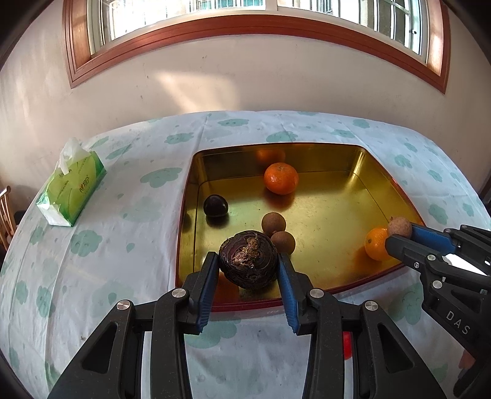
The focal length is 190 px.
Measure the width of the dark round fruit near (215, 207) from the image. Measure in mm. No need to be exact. 27 mm.
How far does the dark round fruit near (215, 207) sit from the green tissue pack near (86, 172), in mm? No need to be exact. 247 mm.
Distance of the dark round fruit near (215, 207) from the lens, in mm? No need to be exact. 197 mm.
